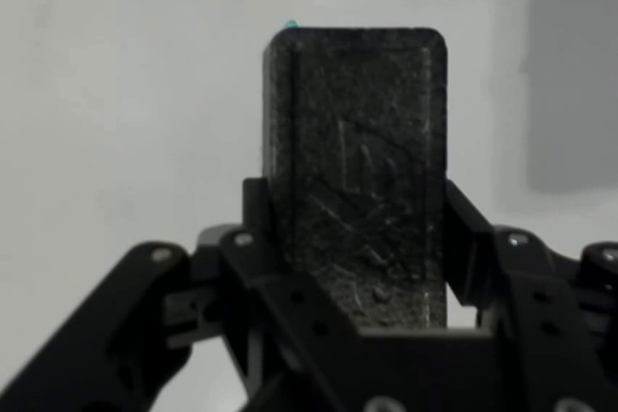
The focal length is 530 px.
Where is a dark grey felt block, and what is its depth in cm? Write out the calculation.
Location: (355, 80)
Edges: (267, 178), (443, 178)
Span in pixels = 443 - 267 = 176 px
Actual span ≈ 4.6 cm
Depth = focal length · actual span / span in pixels = 530 · 4.6 / 176 = 13.9 cm
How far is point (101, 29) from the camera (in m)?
0.30
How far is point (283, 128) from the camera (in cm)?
13.9
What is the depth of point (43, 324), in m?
0.30
